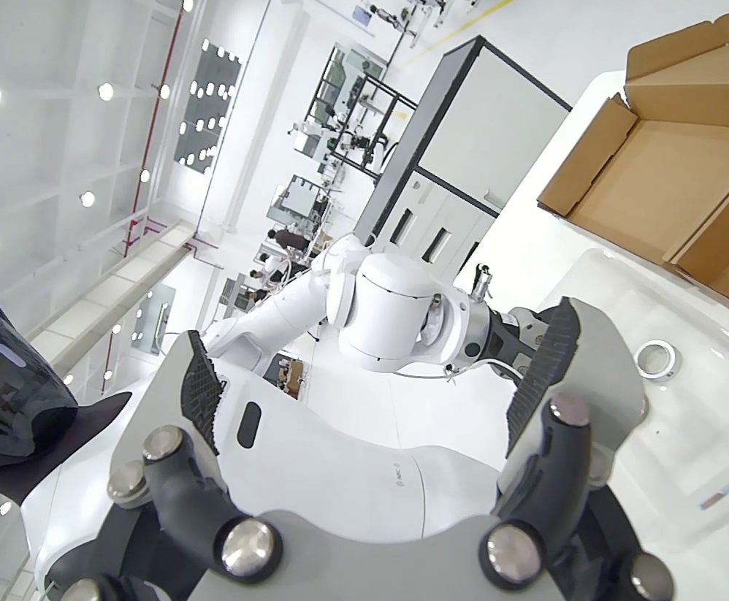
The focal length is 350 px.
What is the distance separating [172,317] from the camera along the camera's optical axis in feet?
20.057

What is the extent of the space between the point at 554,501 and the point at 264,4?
6708 millimetres

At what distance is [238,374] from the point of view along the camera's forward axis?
1.592ft

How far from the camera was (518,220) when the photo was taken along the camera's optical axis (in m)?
0.808

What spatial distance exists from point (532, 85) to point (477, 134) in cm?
21.0

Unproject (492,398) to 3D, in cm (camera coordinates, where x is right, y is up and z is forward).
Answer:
(71.1, -57.3, 194.9)

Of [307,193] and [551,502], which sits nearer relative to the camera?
[551,502]

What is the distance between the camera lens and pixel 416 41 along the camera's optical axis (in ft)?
16.724

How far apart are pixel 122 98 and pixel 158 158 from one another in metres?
1.051

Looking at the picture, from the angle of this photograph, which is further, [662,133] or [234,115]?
[234,115]

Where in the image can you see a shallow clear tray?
(714, 426)

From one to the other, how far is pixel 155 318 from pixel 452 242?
6232 mm

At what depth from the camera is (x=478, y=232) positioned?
3.590ft

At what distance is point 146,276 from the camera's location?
549.8 cm

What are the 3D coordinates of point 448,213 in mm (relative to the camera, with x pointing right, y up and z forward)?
(240, 256, 1052)

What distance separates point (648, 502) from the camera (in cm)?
34.3

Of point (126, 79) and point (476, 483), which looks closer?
point (476, 483)

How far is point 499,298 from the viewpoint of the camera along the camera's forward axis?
2.528 feet
